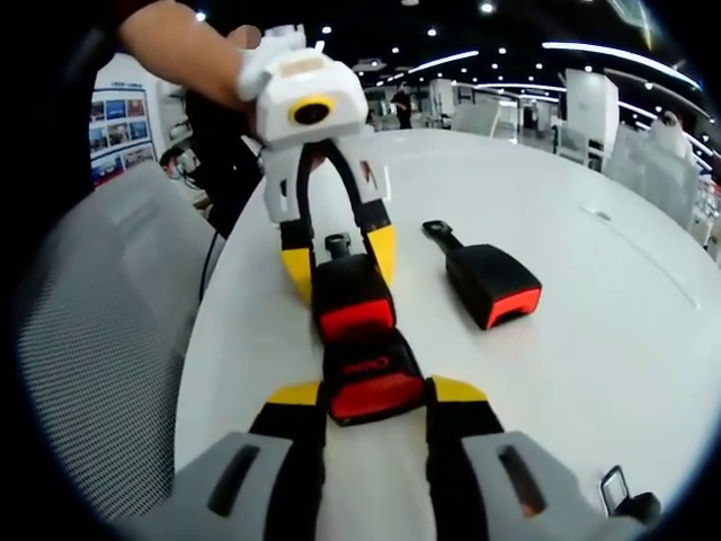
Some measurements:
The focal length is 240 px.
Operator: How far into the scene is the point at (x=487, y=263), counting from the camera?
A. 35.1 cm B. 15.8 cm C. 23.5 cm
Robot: B.
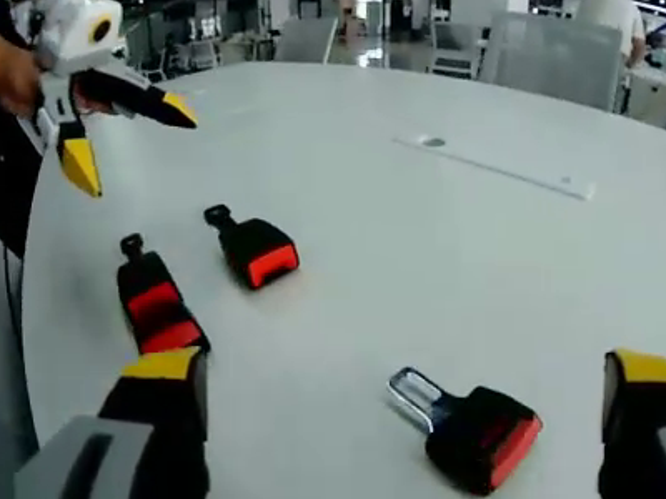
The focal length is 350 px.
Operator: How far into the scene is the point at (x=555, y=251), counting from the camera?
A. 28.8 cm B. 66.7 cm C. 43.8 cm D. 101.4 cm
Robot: A.
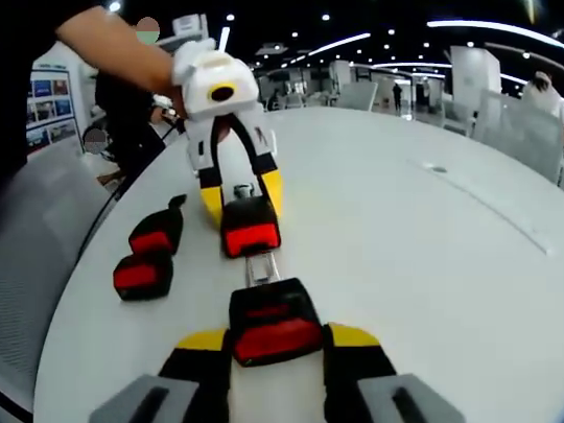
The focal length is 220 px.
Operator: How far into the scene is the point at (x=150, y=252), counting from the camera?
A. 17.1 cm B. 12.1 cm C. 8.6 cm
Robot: A.
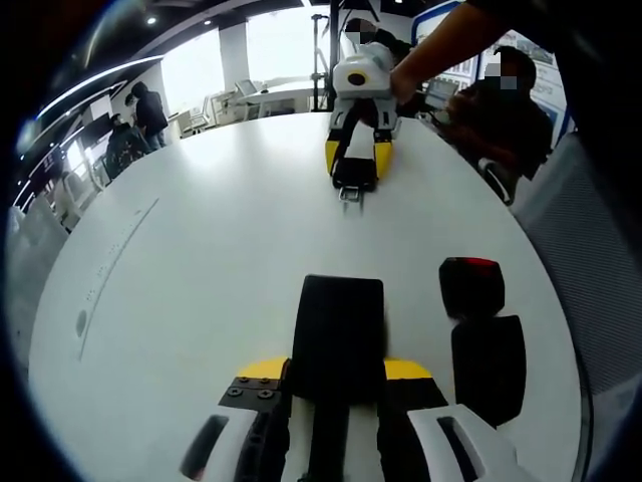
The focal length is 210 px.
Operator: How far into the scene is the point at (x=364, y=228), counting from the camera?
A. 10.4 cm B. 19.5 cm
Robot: B.
